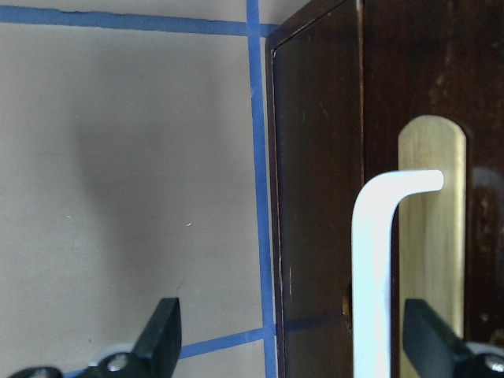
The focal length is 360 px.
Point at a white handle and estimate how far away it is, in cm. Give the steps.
Location: (380, 196)
Edges: (353, 358), (405, 171)
Span in pixels = √((405 - 353)² + (358 - 171)²) = 194 px
Physical span ≈ 7.2 cm
Distance from the camera = focal length · physical span / span in pixels = 360 · 7.2 / 194 = 13.4 cm
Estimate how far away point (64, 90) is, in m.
0.236
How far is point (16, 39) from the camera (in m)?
0.224
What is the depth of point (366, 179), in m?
0.175
